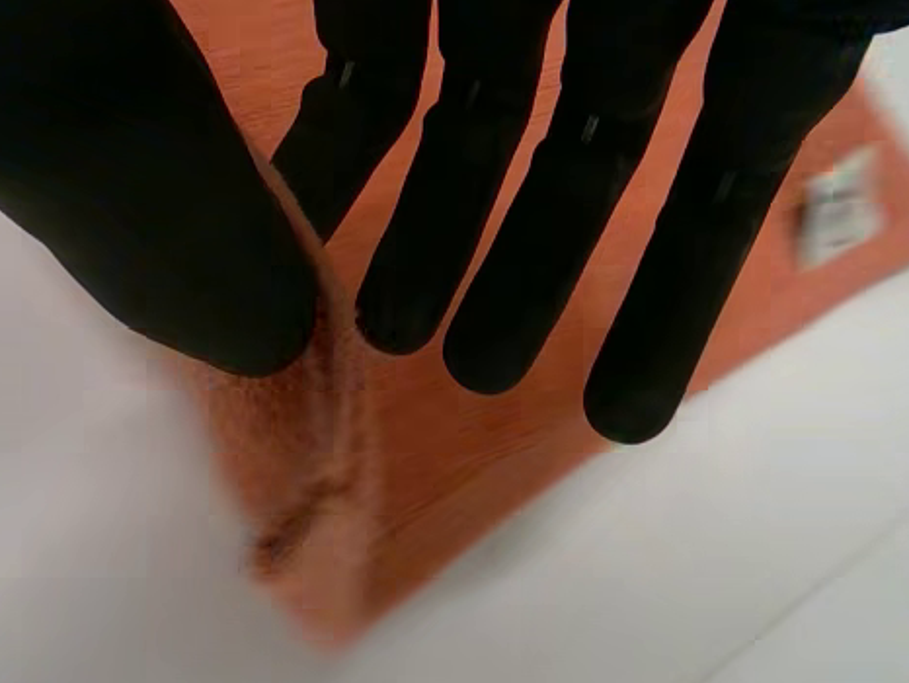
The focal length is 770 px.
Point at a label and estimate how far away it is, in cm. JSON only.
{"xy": [835, 205], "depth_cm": 29.1}
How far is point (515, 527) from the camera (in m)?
0.216
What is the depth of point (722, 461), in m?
0.242
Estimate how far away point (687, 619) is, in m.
0.223
